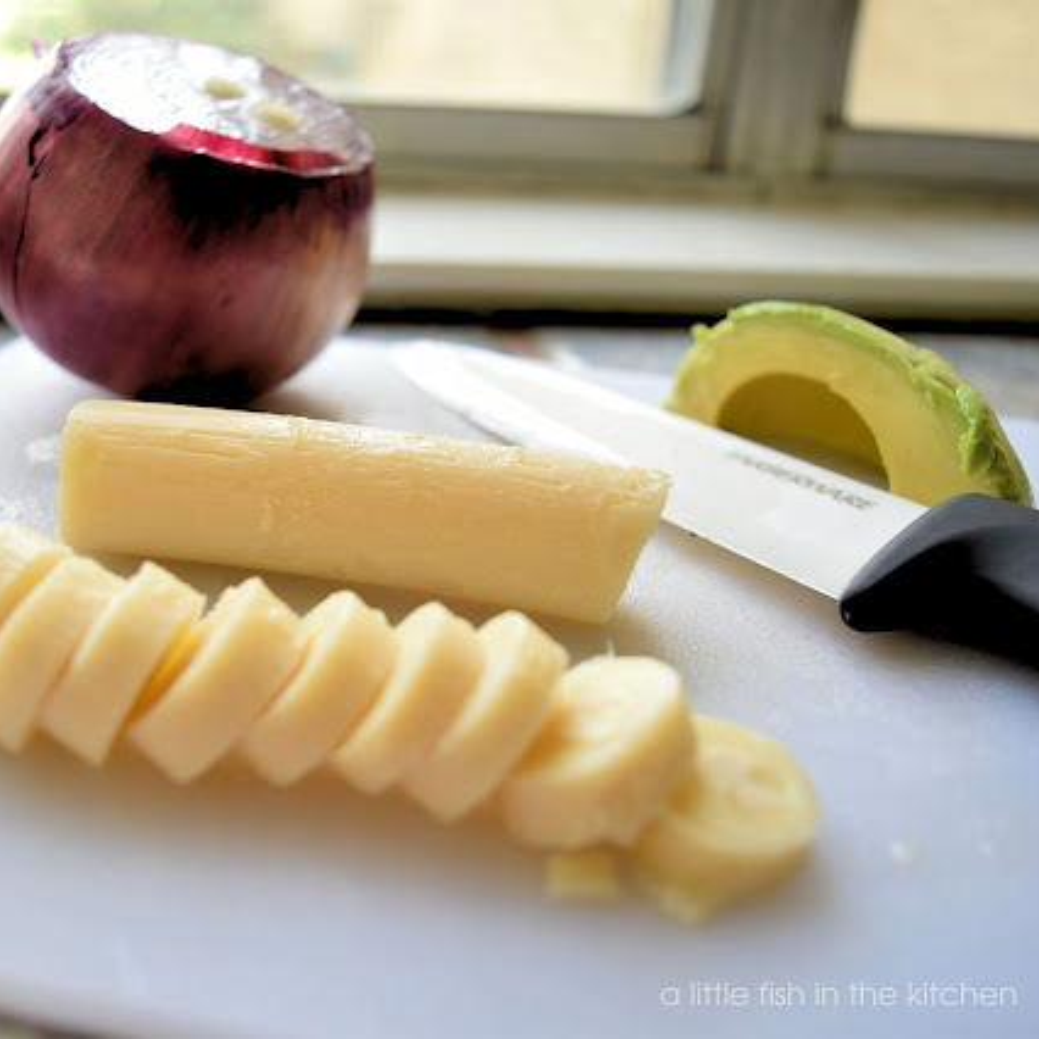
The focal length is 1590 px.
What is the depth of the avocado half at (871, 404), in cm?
29.5
